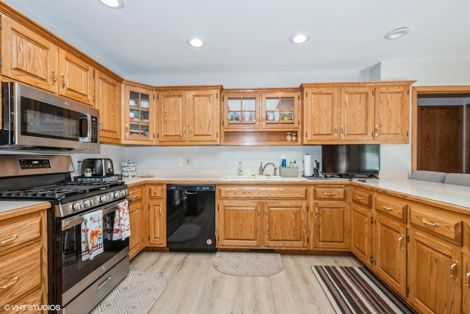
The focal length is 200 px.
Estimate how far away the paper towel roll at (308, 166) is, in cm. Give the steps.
Edges: (308, 153), (308, 176)
True size ≈ 32.4 cm
Size in the image = 176 - 153 = 23 px
Depth = focal length × true size / size in the image = 200 × 32.4 / 23 = 281.7 cm
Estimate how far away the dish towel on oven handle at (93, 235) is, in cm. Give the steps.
Edges: (91, 212), (92, 259)
True size ≈ 35.0 cm
Size in the image = √((92 - 91)² + (259 - 212)²) = 47 px
Depth = focal length × true size / size in the image = 200 × 35.0 / 47 = 148.9 cm
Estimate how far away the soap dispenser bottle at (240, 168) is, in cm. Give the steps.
Edges: (240, 161), (240, 176)
True size ≈ 21.8 cm
Size in the image = 176 - 161 = 15 px
Depth = focal length × true size / size in the image = 200 × 21.8 / 15 = 290.7 cm
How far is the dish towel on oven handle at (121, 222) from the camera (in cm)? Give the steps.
Edges: (125, 200), (121, 240)
True size ≈ 36.7 cm
Size in the image = √((125 - 121)² + (240 - 200)²) = 40 px
Depth = focal length × true size / size in the image = 200 × 36.7 / 40 = 183.5 cm
